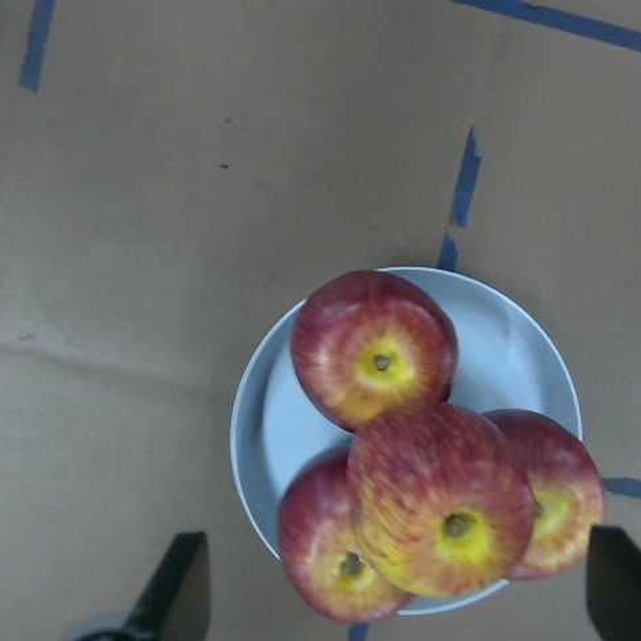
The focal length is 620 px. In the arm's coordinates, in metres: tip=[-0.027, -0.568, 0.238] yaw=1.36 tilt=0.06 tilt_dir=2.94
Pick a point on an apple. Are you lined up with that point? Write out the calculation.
Apple: at (446, 501)
Where the gripper would land: (382, 465)
Error right in the image ≈ 0.023 m
Error up in the image ≈ -0.010 m
Image right, in the arm's axes = (cos(yaw), sin(yaw)) = (cos(1.36), sin(1.36)) = (0.209, 0.978)
Image up, in the arm's axes = (-sin(yaw), cos(yaw)) = (-0.978, 0.209)
Move = error right · image right + error up · image up = 0.023 · (0.209, 0.978) + (-0.010) · (-0.978, 0.209) = (0.015, 0.020) m
Goal = tip + move = (-0.027, -0.568) + (0.015, 0.020) = (-0.012, -0.548) m
Length of the move = √(0.015² + 0.020²) = 0.025 m
Lined up (within 0.02 m)? 0.025 ≥ 0.02, so no
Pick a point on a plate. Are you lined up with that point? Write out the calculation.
Plate: at (506, 350)
Where the gripper would land: (382, 465)
Error right in the image ≈ 0.073 m
Error up in the image ≈ 0.034 m
Image right, in the arm's axes = (cos(yaw), sin(yaw)) = (cos(1.36), sin(1.36)) = (0.209, 0.978)
Image up, in the arm's axes = (-sin(yaw), cos(yaw)) = (-0.978, 0.209)
Move = error right · image right + error up · image up = 0.073 · (0.209, 0.978) + 0.034 · (-0.978, 0.209) = (-0.018, 0.079) m
Goal = tip + move = (-0.027, -0.568) + (-0.018, 0.079) = (-0.045, -0.489) m
Length of the move = √((-0.018)² + 0.079²) = 0.081 m
Lined up (within 0.02 m)? 0.081 ≥ 0.02, so no
